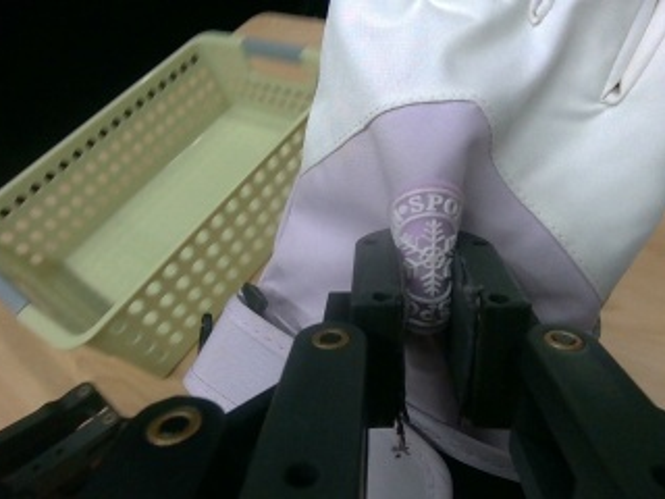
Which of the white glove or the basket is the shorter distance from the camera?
The white glove.
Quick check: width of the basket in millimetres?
298mm.
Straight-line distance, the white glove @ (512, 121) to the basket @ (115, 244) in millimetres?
429mm.
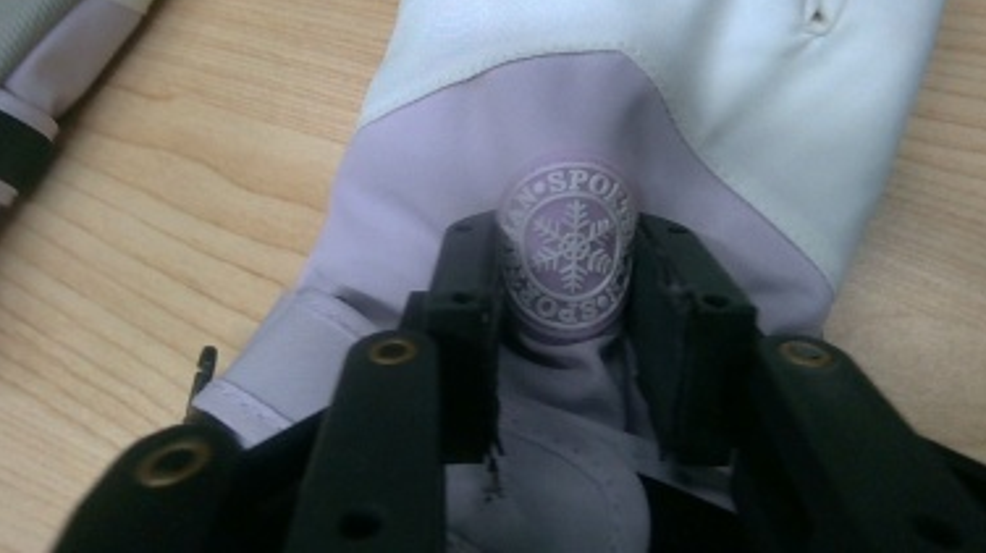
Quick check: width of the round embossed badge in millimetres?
19mm.
